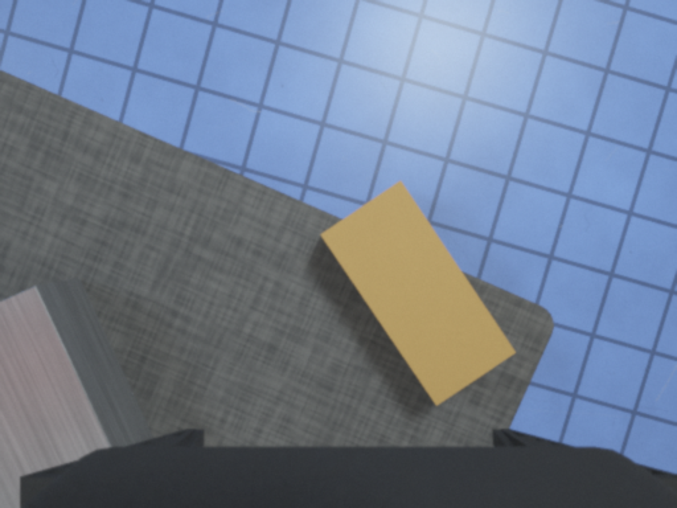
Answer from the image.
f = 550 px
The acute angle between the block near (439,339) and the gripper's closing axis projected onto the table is 56°.
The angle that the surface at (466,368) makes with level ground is 0°.
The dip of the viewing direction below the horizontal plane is 87°.
